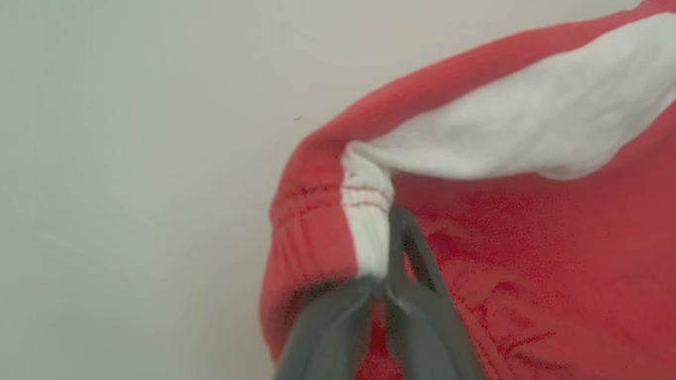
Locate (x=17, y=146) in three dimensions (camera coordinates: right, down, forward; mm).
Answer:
(-106, -14, 158)

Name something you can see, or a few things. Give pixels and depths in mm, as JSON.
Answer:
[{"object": "plain pale wall", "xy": [21, 28], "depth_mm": 151}]

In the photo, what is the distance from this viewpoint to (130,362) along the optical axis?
0.651 ft

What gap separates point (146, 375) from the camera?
20.4 centimetres

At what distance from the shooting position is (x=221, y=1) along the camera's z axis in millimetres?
185

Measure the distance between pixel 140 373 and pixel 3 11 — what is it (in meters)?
0.15

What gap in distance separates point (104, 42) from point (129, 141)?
0.04 meters

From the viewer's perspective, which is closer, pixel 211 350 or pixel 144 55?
pixel 144 55

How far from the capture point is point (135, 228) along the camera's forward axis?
0.612ft

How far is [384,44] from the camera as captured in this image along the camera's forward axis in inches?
9.18

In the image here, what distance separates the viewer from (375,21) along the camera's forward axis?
0.744ft

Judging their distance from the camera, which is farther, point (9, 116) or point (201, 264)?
point (201, 264)

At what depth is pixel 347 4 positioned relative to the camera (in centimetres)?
21.6

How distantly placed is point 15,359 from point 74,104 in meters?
0.10

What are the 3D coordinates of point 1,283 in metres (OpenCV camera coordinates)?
(-0.117, 0.032, 0.165)

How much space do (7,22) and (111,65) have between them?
1.25 inches

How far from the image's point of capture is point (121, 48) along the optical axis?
0.554 feet
